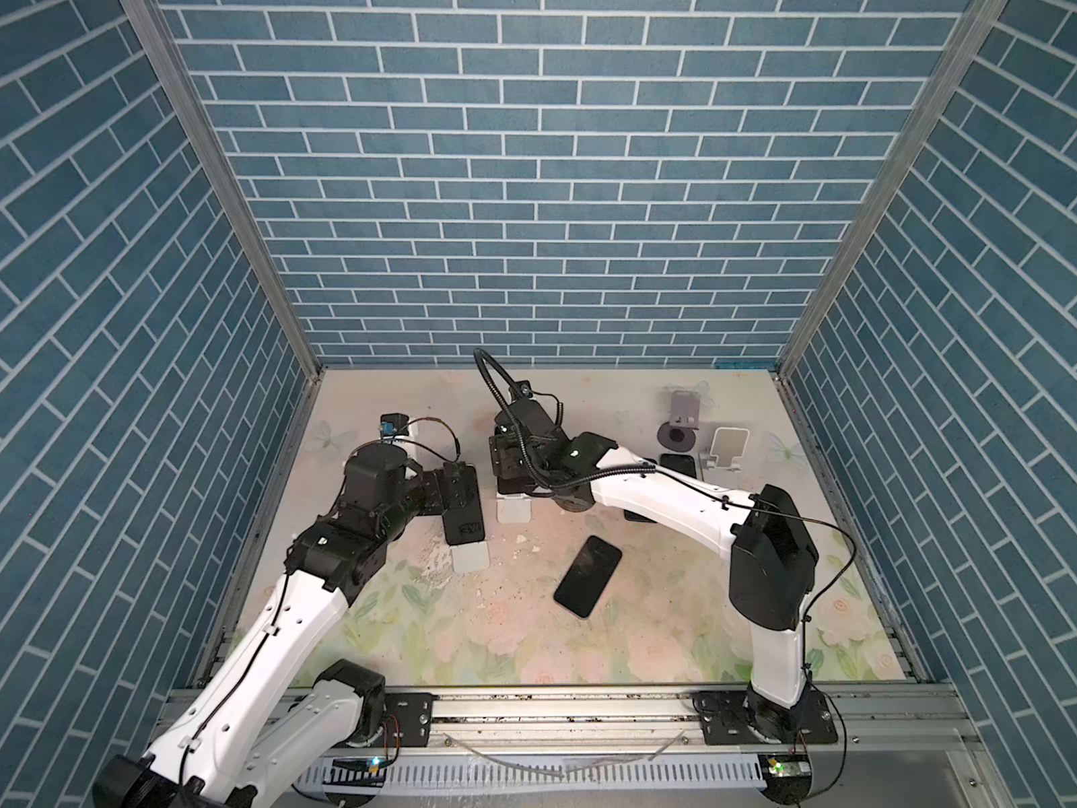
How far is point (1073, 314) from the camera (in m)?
0.609
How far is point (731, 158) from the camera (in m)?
0.887
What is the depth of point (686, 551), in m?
0.939
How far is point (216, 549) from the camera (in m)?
0.894
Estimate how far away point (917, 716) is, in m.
0.772
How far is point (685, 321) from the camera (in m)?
1.177
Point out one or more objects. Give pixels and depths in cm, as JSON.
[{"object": "white stand", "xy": [472, 557], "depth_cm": 91.8}]
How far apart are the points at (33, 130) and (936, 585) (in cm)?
139.0
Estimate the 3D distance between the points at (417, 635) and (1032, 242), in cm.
106.4
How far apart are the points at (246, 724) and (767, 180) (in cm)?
110.0
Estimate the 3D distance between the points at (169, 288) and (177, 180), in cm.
18.8
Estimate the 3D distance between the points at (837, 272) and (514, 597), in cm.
93.3
